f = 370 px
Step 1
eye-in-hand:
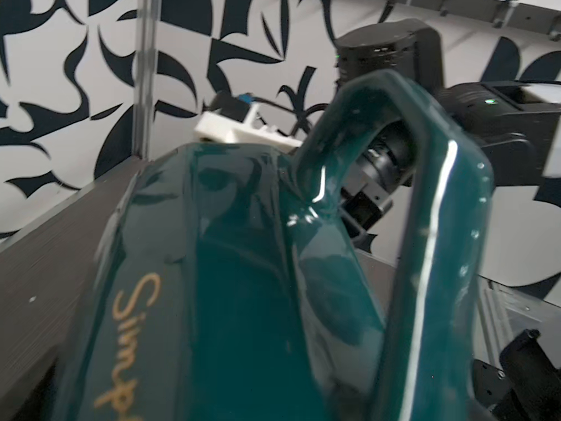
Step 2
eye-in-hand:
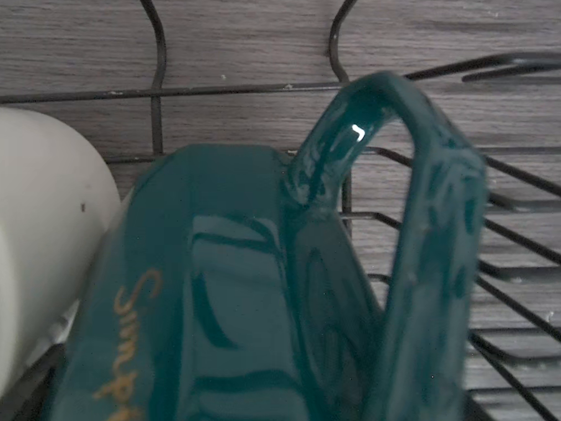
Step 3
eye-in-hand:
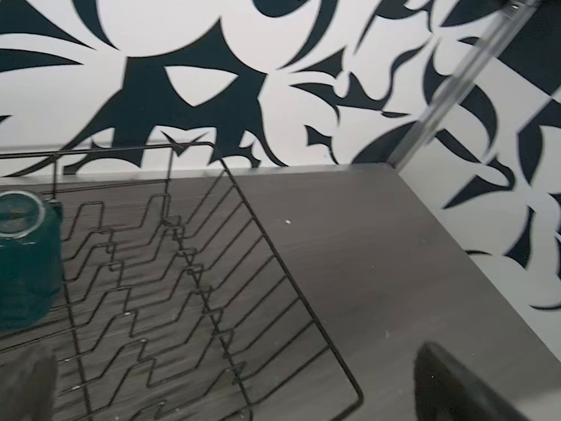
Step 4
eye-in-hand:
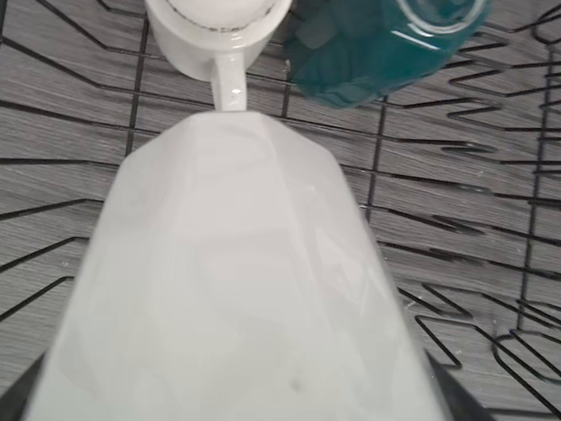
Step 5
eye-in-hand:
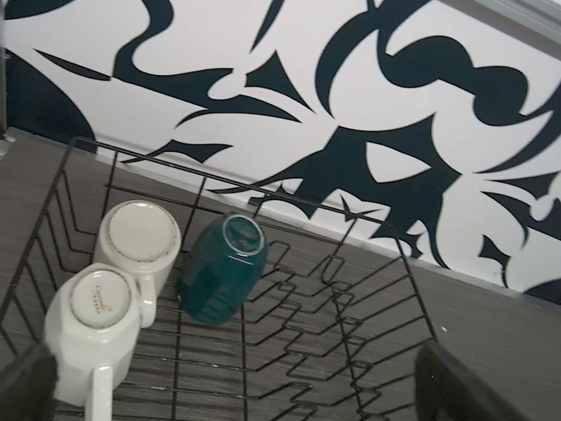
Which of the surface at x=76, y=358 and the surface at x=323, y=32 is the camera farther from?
the surface at x=323, y=32

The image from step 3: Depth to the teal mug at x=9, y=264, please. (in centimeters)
27.6 centimetres

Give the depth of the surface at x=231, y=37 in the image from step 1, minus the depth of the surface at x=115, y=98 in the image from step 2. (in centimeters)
56.3 centimetres

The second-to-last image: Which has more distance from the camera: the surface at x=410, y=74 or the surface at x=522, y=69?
the surface at x=522, y=69

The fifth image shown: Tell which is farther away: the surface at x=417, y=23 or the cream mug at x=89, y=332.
the surface at x=417, y=23

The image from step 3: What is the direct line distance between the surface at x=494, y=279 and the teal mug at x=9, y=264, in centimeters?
91.0 centimetres

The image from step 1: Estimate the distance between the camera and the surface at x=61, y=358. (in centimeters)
7.2 centimetres

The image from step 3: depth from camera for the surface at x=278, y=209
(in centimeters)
67.1 centimetres

